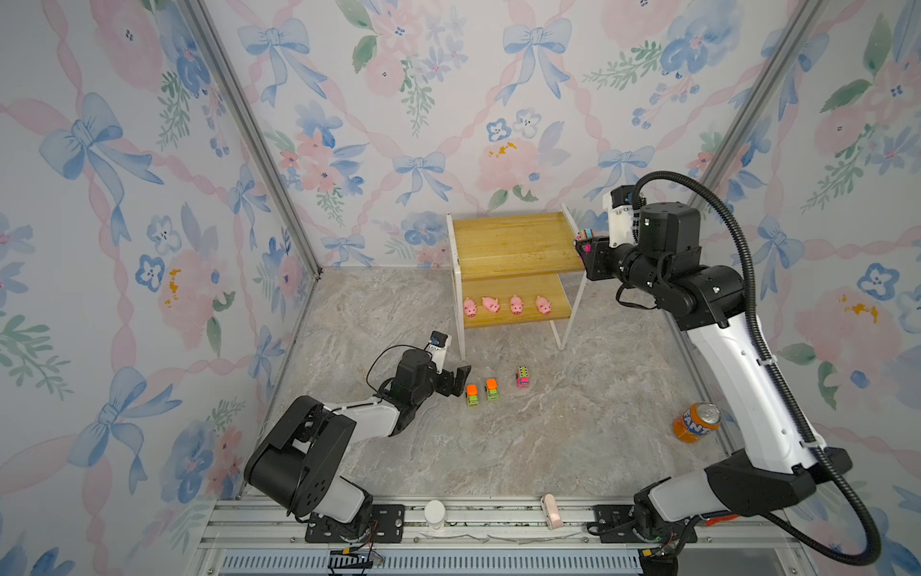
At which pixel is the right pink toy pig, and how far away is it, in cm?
(543, 305), 89.7 cm
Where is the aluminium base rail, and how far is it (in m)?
(445, 536), 0.746 m
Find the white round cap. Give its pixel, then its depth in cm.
(435, 511), 70.6 cm
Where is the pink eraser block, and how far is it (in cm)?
(549, 501), 75.6 cm
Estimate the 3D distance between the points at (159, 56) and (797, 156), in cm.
127.8
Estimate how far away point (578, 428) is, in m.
0.89
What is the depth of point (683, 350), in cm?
104.6
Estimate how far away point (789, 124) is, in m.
0.76
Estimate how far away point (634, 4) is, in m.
0.71
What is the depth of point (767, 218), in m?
0.82
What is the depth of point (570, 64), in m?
0.79
